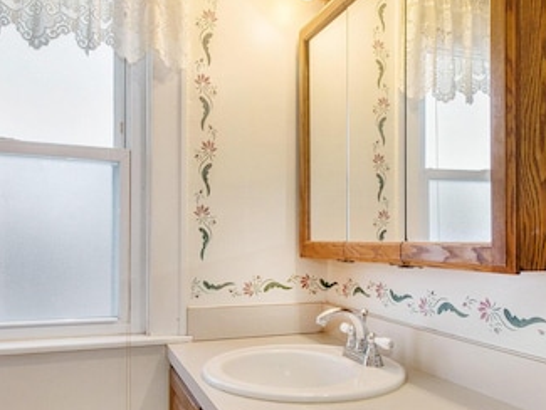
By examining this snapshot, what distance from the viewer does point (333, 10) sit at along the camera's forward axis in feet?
5.03

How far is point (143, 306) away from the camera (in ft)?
5.09

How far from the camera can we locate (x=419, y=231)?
1.10 meters

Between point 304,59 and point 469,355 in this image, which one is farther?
point 304,59

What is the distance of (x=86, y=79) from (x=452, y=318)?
137cm

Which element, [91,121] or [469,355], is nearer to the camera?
[469,355]

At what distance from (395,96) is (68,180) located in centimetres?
106

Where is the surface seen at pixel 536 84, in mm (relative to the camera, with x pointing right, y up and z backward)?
(494, 220, -867)

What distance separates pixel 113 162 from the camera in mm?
1588

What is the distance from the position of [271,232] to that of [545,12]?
1057 millimetres

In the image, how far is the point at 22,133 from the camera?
152 centimetres

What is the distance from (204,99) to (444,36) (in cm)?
84

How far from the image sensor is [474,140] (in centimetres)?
96

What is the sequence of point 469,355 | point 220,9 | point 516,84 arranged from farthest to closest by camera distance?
1. point 220,9
2. point 469,355
3. point 516,84

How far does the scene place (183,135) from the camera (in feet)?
5.23

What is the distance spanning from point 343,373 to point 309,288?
20.8 inches

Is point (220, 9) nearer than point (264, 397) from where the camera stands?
No

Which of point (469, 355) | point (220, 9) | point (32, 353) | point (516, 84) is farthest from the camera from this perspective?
point (220, 9)

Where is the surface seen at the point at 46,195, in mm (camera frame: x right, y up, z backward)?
(-728, 21, -1528)

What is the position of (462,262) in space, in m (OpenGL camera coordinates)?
(0.39, -0.12, -0.92)

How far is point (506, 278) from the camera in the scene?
3.21 feet

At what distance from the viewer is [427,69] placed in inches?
44.1

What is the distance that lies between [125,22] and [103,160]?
1.42 ft
